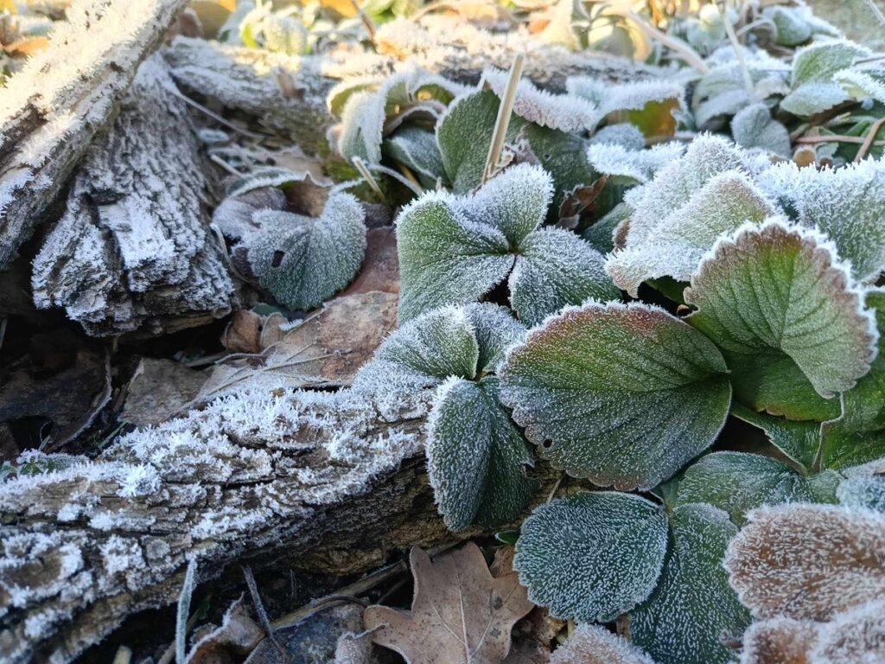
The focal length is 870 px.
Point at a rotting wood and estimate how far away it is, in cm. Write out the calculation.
Location: (138, 225)
Edge pixels: (122, 331), (159, 58)
Apparent span = sqrt((159 - 122)**2 + (331 - 58)**2) = 275 px
Real span ~ 9.9 cm
Distance from the camera = focal length * real span / apparent span = 870 * 9.9 / 275 = 31.3 cm
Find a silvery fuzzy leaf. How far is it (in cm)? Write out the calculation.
Location: (618, 392)
Edge pixels: (501, 378), (728, 406)
Apparent span = sqrt((728 - 501)**2 + (406 - 378)**2) = 229 px
Real span ~ 6.5 cm
Distance from the camera = focal length * real span / apparent span = 870 * 6.5 / 229 = 24.7 cm
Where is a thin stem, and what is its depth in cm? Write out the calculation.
Location: (504, 118)
Edge pixels: (484, 183), (520, 53)
Apparent span = sqrt((520 - 484)**2 + (183 - 53)**2) = 135 px
Real span ~ 4.8 cm
Distance from the camera = focal length * real span / apparent span = 870 * 4.8 / 135 = 30.9 cm
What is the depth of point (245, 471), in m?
0.245
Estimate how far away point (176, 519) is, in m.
0.237
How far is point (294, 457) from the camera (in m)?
0.249
